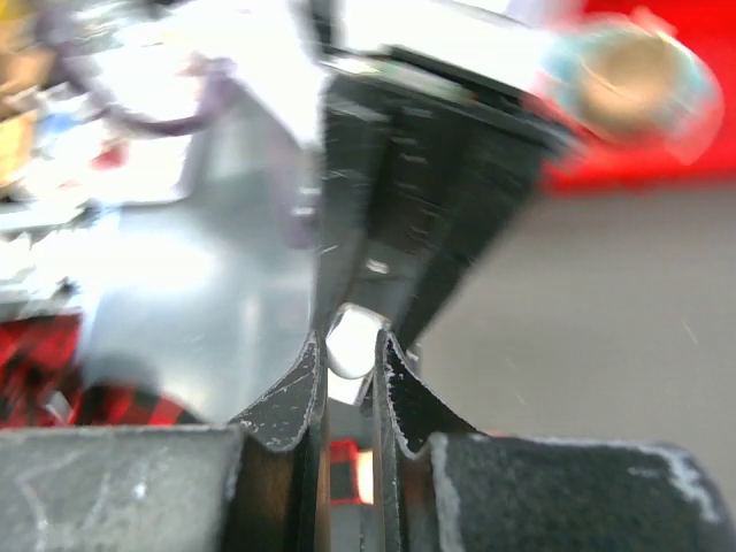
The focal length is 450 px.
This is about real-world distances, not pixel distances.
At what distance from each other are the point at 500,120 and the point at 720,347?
0.477 metres

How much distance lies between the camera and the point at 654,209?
514 millimetres

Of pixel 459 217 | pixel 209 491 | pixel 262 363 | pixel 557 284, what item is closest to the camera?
pixel 209 491

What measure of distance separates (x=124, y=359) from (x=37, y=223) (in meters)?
0.270

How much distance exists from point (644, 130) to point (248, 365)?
1.727 feet

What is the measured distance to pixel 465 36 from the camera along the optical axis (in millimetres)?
126

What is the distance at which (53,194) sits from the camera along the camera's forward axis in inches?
27.31

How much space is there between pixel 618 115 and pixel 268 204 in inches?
17.40

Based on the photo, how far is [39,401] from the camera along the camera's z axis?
0.533 metres

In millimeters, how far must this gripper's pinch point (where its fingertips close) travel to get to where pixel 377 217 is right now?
65

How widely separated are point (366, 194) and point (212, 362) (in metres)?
0.491

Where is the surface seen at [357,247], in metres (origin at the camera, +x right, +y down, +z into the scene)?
(-0.004, -0.011, 0.160)

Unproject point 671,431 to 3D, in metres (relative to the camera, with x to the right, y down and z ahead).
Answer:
(0.301, 0.151, 0.443)

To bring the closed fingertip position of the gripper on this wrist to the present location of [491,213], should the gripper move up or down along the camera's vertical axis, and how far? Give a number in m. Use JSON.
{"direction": "up", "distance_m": 0.040}

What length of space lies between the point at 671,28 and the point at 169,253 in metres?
0.743

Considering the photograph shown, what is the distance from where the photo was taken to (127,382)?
59.4cm

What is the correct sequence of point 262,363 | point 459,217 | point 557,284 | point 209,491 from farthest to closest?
point 262,363 > point 557,284 > point 459,217 > point 209,491

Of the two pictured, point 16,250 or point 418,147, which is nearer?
point 418,147

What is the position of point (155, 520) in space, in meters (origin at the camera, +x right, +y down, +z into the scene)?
(-0.014, 0.016, 0.030)

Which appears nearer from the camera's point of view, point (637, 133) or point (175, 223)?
point (637, 133)

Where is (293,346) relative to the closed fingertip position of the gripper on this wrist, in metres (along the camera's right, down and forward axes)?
(-0.088, 0.062, 0.409)

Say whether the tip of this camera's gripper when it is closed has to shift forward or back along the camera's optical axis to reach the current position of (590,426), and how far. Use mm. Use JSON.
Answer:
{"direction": "forward", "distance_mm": 312}

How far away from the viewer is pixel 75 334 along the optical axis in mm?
625

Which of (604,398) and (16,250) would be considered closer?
(604,398)

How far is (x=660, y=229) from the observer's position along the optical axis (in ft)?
1.660

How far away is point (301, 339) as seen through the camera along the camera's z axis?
55.9 cm

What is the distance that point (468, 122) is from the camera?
5.01 inches
